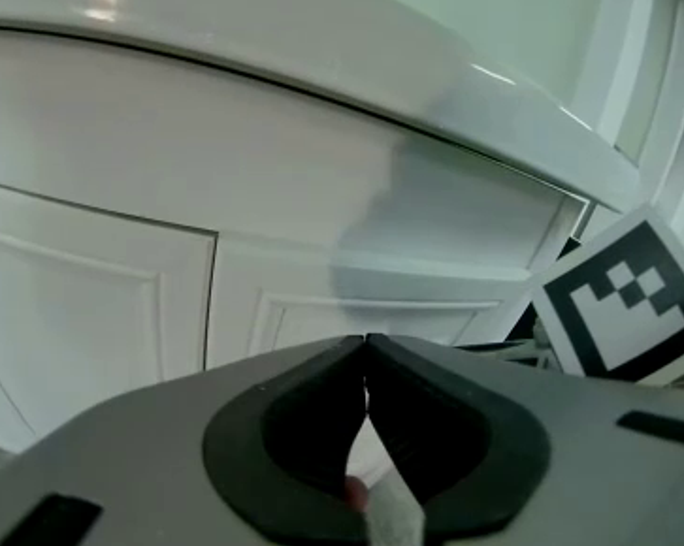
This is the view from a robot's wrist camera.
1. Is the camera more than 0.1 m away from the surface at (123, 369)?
Yes
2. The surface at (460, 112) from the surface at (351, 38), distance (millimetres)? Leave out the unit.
61
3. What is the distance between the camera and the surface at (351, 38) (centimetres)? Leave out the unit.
8.3
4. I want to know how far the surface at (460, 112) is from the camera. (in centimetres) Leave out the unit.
11.0
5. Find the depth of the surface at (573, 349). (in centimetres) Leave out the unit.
9.3
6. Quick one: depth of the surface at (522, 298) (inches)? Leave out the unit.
11.2
